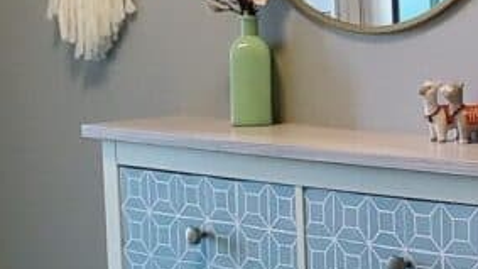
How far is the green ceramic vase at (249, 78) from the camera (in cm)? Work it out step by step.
Opposite edges: (249, 15), (251, 128)
True size ≈ 18.5 cm
Apparent size = sqrt((251 - 249)^2 + (128 - 15)^2) = 113 px
Focal length ≈ 1650 px
Distance = focal length * true size / apparent size = 1650 * 18.5 / 113 = 270.1 cm
